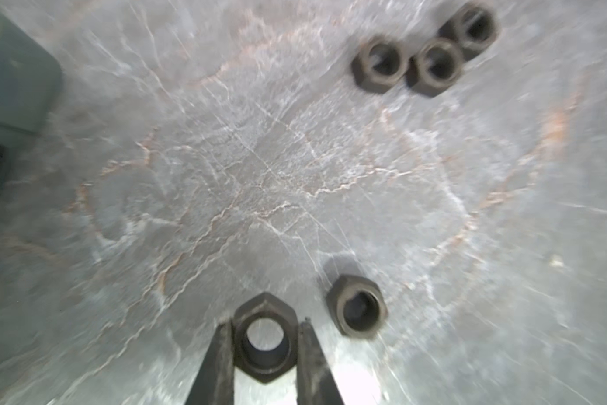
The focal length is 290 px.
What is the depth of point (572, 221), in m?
0.14
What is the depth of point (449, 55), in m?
0.13
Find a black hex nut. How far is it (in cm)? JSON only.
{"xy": [379, 64], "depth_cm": 13.6}
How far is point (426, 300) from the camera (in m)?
0.13
